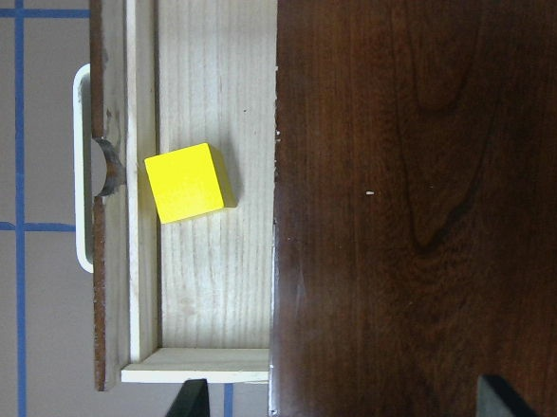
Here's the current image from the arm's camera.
What side-to-side motion aligns the claw with the handle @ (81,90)? Say it as you would aloud.
left: nineteen centimetres

Report the distance the handle lies ahead of the fingertips along the gripper's heading. Say it as you would aloud.
twenty centimetres

What's the end-effector-frame vertical offset between the gripper's line and the handle? Say it as you would aloud.
up: fourteen centimetres

